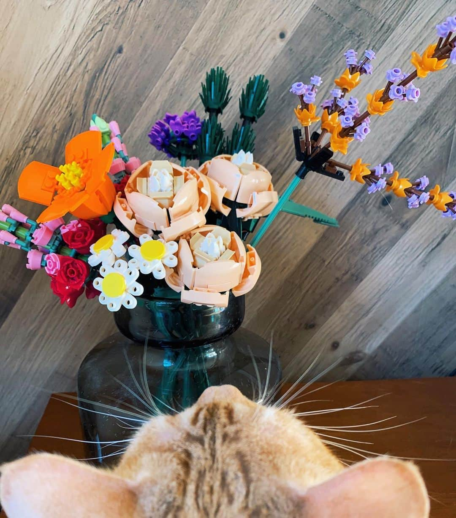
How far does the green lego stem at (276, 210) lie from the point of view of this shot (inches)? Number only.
18.6

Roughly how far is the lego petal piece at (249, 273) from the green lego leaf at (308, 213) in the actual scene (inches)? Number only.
3.7

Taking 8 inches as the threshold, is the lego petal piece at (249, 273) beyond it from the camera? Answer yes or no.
Yes

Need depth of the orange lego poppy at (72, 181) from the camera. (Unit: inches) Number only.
16.4

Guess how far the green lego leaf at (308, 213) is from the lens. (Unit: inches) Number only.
19.2

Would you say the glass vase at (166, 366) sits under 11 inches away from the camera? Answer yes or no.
No

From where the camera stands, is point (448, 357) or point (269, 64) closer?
point (269, 64)

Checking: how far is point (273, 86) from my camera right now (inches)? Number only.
23.6

